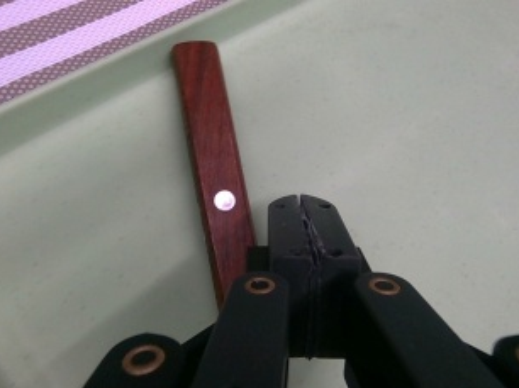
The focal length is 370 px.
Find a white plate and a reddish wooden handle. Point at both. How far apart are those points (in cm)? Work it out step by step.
White plate: pixel (431, 114), depth ≈ 15.1 cm
Reddish wooden handle: pixel (199, 77), depth ≈ 12.6 cm
Offset in the image plane ≈ 9.1 cm
Depth offset = 15.1 - 12.6 = 2.5 cm
Total distance = √(offset in the image plane² + depth offset²) = √(9.1² + 2.5²) = 9.4 cm
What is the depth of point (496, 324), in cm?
11.8
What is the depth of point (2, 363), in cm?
8.8
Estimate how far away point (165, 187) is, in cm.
11.6
